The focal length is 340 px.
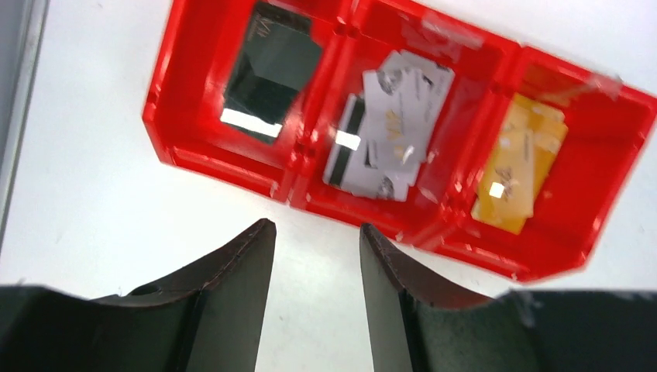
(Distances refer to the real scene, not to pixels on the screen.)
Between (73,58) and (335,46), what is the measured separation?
256 mm

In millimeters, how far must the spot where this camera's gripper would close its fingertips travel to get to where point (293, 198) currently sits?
137

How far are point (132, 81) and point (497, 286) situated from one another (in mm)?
420

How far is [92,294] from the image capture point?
0.351 metres

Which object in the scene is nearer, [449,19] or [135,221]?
[449,19]

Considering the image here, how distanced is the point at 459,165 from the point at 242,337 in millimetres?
207

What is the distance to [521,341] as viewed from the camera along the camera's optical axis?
0.031 m

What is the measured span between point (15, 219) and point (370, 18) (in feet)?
1.294

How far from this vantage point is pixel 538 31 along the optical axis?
0.308 meters

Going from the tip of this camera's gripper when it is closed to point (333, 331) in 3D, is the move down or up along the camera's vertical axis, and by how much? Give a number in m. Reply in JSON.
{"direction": "down", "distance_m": 0.135}

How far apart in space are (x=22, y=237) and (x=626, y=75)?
0.618 metres

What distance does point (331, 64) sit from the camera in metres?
0.239

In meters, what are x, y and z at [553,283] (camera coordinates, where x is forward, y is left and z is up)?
(0.351, -0.240, -0.098)

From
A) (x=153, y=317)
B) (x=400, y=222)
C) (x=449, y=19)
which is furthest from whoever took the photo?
(x=400, y=222)

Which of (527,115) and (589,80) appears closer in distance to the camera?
(589,80)

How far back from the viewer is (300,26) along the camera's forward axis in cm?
30.2

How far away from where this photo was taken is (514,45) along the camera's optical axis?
0.234 metres

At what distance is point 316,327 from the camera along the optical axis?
0.359 meters

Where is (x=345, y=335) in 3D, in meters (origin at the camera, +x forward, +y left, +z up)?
(0.361, -0.021, -0.157)

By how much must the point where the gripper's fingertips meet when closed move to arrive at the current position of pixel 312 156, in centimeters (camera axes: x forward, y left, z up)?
(9.8, 0.5, 4.2)

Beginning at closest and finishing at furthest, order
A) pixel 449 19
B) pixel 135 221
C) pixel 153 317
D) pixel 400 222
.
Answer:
1. pixel 153 317
2. pixel 449 19
3. pixel 400 222
4. pixel 135 221

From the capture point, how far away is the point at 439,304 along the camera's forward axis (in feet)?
0.210

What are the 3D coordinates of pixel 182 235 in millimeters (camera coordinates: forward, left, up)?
(341, 147, -46)

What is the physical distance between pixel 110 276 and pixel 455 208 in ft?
1.138

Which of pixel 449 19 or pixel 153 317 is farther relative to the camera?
pixel 449 19

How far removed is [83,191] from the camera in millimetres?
333

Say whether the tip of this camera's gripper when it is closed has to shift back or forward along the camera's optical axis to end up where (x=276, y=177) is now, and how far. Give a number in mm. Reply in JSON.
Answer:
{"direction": "forward", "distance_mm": 147}
